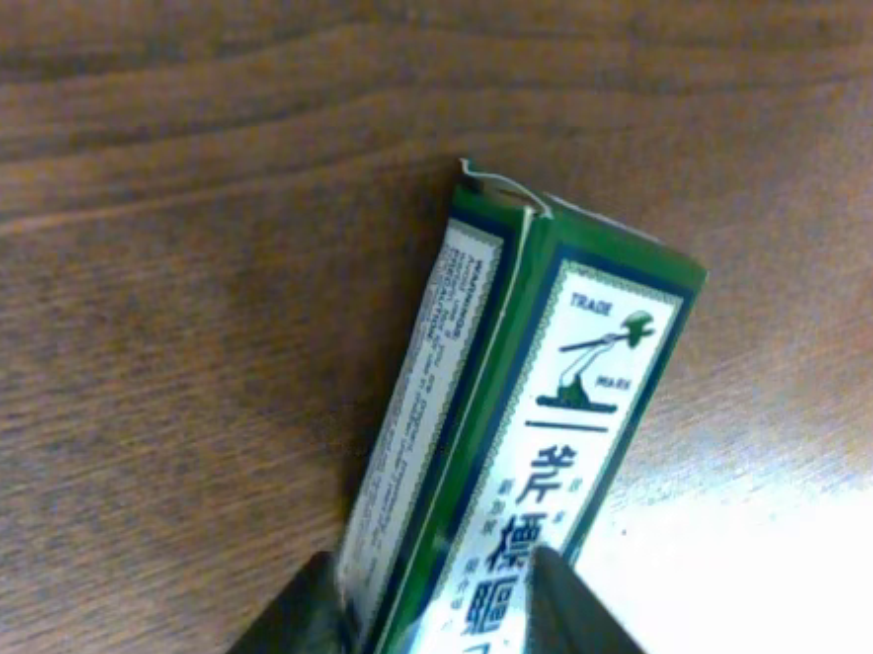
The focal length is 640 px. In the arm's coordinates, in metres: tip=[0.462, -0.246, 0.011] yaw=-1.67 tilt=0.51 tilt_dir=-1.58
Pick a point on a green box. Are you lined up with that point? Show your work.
Green box: pixel (561, 293)
Going straight down, the gripper lands at: (431, 583)
Gap right in the picture: about 0.014 m
Gap up in the picture: about 0.046 m
Picture right, in the arm's axes = (cos(yaw), sin(yaw)) = (cos(-1.67), sin(-1.67)) = (-0.099, -0.995)
Picture up, in the arm's axes = (-sin(yaw), cos(yaw)) = (0.995, -0.099)
Move = gap right * picture right + gap up * picture up = 0.014 * (-0.099, -0.995) + 0.046 * (0.995, -0.099) = (0.044, -0.018) m
New position = tip + move = (0.462, -0.246) + (0.044, -0.018) = (0.506, -0.264) m
Distance to move = sqrt(0.044^2 + (-0.018)^2) = 0.048 m
Lined up (within 0.02 m)? 0.048 >= 0.02, so no
